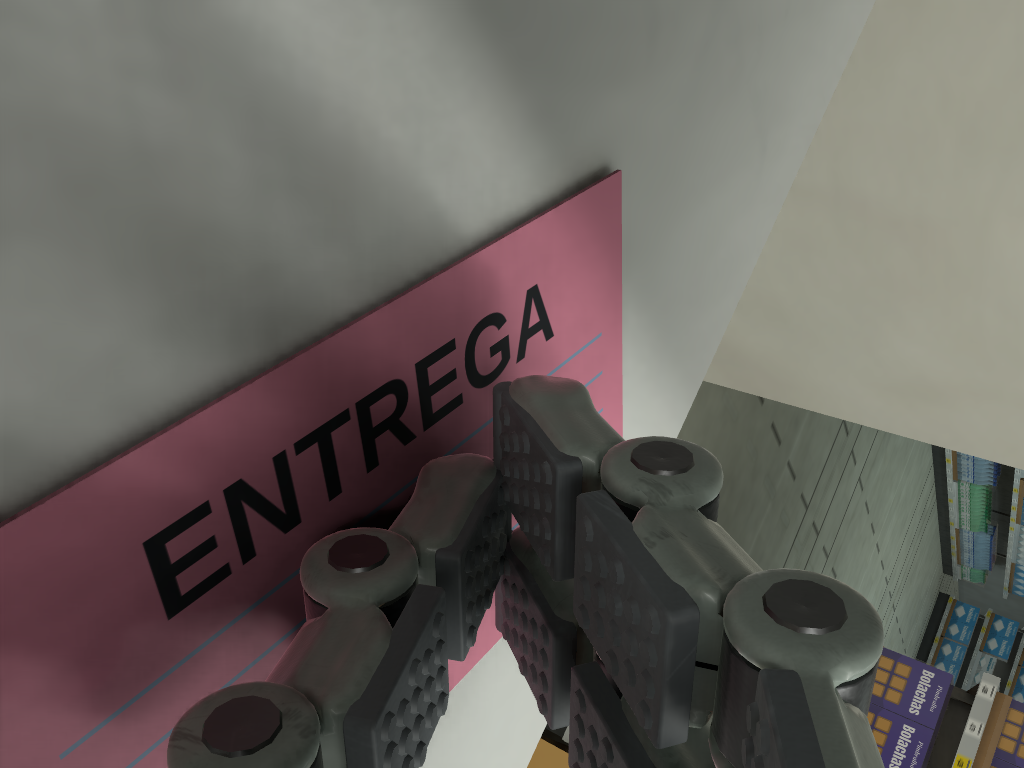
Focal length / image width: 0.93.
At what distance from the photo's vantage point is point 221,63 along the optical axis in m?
0.100

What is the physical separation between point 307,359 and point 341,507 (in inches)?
0.93

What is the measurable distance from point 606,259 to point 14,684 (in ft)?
0.377

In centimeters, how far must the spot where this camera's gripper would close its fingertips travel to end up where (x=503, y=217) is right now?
4.8

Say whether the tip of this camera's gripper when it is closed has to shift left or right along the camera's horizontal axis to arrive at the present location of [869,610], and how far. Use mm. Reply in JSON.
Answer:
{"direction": "right", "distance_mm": 35}

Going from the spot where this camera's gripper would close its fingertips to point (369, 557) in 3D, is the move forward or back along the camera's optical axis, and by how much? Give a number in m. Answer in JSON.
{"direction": "back", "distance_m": 0.024}

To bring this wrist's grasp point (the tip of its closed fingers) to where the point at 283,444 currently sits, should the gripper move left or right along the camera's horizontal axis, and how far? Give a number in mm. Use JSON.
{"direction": "left", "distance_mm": 27}

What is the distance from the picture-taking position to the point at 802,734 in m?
0.078

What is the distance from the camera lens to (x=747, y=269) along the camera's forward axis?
0.238m

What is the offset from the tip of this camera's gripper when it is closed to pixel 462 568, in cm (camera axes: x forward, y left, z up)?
(-2.0, 0.5, -0.2)

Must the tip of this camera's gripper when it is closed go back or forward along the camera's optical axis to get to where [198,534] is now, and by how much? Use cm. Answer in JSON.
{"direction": "back", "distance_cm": 3.3}

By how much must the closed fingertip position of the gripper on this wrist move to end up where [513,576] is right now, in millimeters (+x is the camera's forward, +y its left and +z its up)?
(0, -1, -7)

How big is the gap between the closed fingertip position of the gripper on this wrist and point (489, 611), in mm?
33

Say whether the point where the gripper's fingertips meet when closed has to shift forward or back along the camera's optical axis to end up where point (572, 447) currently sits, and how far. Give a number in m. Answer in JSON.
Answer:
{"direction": "back", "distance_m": 0.024}

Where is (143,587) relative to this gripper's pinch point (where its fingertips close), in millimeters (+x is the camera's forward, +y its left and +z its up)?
(-38, 40, -1)

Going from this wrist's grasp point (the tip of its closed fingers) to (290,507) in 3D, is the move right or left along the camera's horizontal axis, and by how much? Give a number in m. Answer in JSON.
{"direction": "left", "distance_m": 0.027}

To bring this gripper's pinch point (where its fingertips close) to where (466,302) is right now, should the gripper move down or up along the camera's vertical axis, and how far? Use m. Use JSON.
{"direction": "up", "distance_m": 0.034}

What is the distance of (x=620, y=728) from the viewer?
0.372 feet

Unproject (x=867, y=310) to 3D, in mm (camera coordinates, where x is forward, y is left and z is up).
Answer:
(1322, -492, 102)
